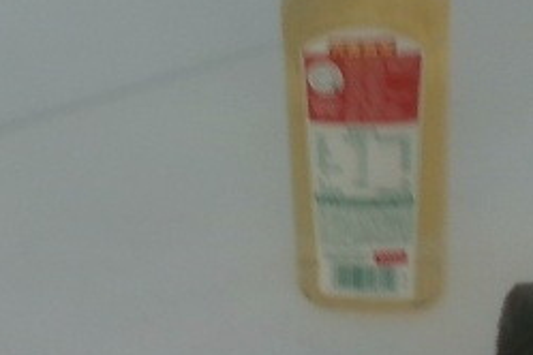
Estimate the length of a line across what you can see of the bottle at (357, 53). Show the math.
Physical size ≈ 5.8 cm
Endpoints: (285, 53), (446, 53)
Apparent size = 446 - 285 = 161 px
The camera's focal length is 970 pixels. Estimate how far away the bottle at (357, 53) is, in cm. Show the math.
Distance = focal length * physical size / apparent size = 970 * 5.8 / 161 = 34.9 cm
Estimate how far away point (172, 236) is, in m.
0.471
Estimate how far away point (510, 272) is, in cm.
41.4
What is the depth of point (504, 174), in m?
0.481
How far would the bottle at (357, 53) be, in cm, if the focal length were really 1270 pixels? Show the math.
Distance = focal length * physical size / apparent size = 1270 * 5.8 / 161 = 45.8 cm
